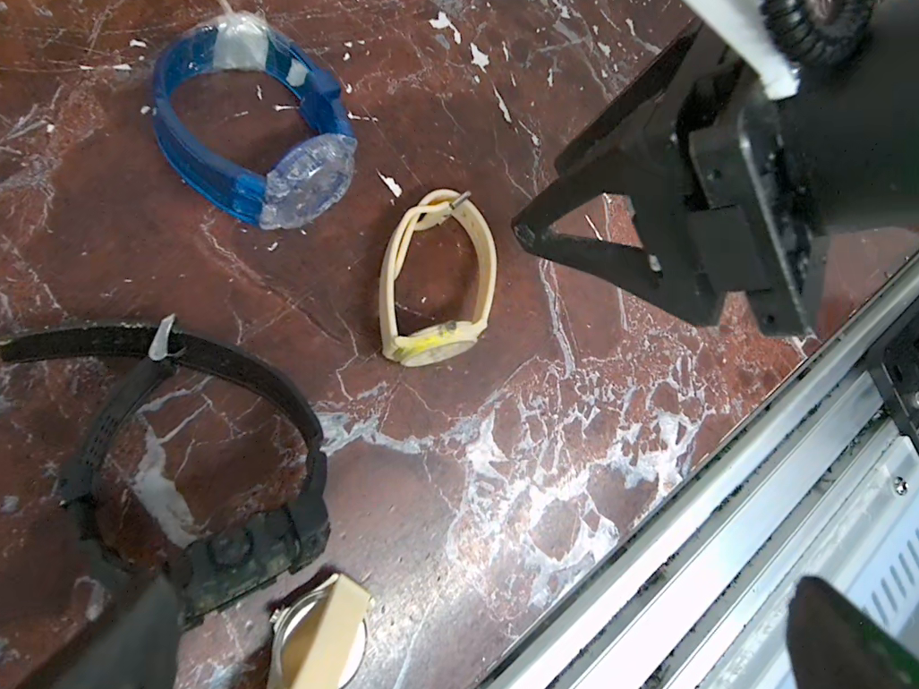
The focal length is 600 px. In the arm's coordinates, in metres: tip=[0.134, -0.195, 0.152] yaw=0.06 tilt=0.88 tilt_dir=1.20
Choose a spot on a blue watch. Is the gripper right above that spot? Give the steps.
Blue watch: at (285, 198)
Going straight down, the gripper lands at: (333, 544)
Gap right in the image ≈ -0.025 m
Gap up in the image ≈ 0.106 m
Image right, in the arm's axes = (cos(yaw), sin(yaw)) = (cos(0.06), sin(0.06)) = (0.998, 0.060)
Image up, in the arm's axes = (-sin(yaw), cos(yaw)) = (-0.060, 0.998)
Move = gap right · image right + gap up · image up = -0.025 · (0.998, 0.060) + 0.106 · (-0.060, 0.998) = (-0.031, 0.104) m
Goal = tip + move = (0.134, -0.195) + (-0.031, 0.104) = (0.103, -0.091) m
Length of the move = √((-0.031)² + 0.104²) = 0.109 m
Lined up (within 0.02 m)? 0.109 ≥ 0.02, so no
